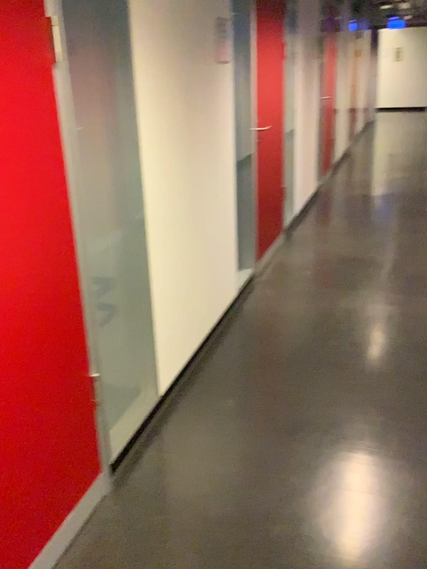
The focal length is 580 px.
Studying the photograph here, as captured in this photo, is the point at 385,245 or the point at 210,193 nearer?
the point at 210,193

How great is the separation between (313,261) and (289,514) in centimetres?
270

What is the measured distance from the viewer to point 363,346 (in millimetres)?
3160

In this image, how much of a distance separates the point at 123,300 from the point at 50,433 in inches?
26.4

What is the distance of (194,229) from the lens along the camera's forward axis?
298cm

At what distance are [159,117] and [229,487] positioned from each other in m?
1.51

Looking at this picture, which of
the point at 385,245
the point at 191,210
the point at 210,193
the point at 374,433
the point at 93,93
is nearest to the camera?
the point at 93,93

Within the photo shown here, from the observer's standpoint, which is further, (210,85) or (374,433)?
(210,85)

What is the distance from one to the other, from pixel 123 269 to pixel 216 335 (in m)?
1.12

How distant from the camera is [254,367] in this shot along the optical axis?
9.81 feet

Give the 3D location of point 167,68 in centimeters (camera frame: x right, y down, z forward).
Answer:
(-20, -94, 247)

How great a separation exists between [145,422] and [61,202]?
1.15 meters

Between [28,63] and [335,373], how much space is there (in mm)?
2042

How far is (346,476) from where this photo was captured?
7.21 feet

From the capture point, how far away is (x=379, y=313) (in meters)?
3.54

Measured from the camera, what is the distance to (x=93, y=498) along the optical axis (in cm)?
210

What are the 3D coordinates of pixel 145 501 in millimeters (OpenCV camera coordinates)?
(-245, 778, 2113)

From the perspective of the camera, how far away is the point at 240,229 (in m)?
4.03

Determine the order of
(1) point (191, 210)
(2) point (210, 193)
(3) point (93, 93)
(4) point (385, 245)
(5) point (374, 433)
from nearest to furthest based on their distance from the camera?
(3) point (93, 93) < (5) point (374, 433) < (1) point (191, 210) < (2) point (210, 193) < (4) point (385, 245)

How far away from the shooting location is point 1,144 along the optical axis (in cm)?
147

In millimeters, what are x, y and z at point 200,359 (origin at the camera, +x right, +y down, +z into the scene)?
(-72, 398, 3081)

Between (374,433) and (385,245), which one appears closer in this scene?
(374,433)

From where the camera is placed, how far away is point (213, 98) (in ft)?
10.3
